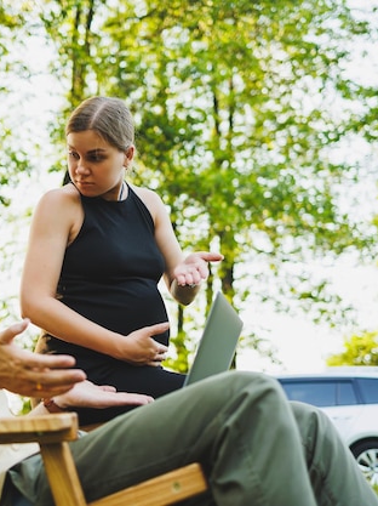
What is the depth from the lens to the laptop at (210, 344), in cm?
245.9
